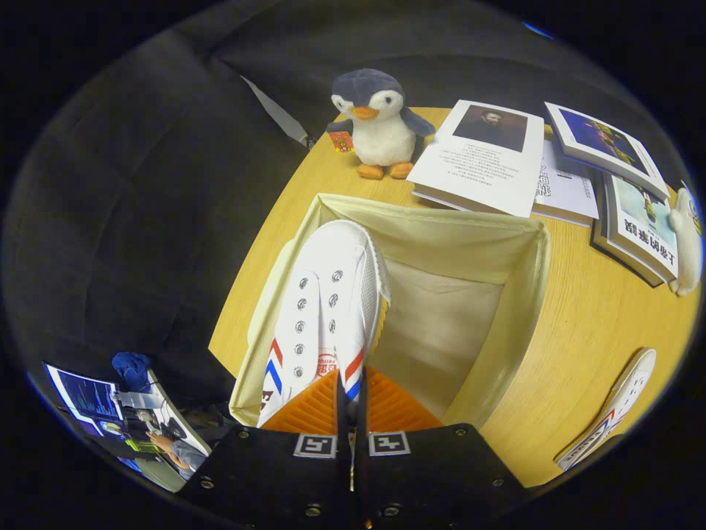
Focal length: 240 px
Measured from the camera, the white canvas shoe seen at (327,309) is 6 in away.
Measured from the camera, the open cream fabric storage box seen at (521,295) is 6 in away.
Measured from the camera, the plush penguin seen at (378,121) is 12 in away.
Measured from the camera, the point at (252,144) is 30 in away.
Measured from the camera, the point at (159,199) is 22 in away.
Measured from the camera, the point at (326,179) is 20 in away.
